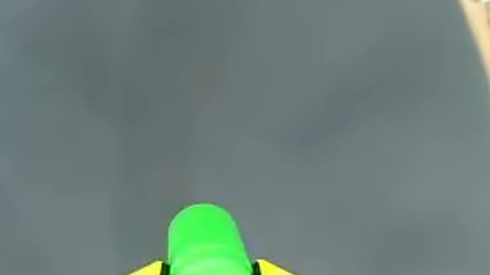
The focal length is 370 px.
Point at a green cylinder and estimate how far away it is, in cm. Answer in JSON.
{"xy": [207, 262], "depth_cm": 9.8}
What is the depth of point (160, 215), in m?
0.203
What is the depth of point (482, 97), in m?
0.234
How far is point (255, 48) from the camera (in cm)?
21.6
